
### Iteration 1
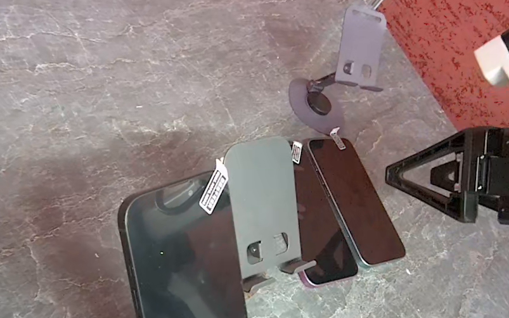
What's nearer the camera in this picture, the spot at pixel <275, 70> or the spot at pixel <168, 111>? The spot at pixel <168, 111>

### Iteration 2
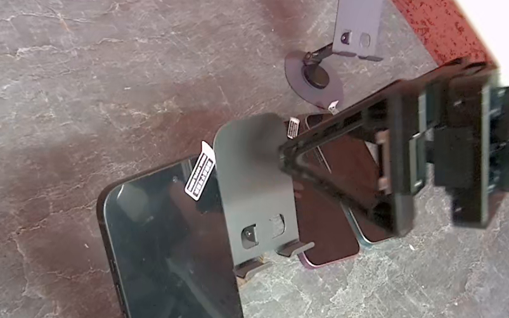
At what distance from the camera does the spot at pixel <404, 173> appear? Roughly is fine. About 21cm

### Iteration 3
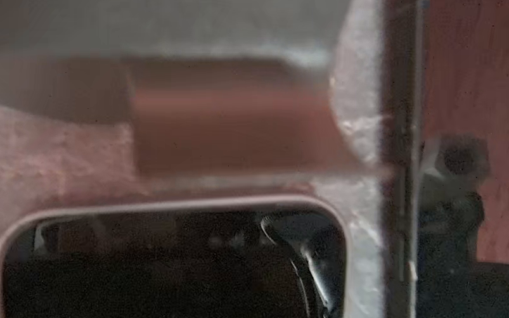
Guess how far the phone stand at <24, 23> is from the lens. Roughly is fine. About 8cm
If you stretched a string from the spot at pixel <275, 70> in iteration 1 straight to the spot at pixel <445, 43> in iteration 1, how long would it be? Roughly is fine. About 37cm
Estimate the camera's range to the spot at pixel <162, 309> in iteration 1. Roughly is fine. About 21cm
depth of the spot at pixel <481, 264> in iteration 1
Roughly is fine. About 58cm
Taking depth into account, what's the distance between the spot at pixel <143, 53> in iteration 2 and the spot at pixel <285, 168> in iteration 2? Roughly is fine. About 24cm
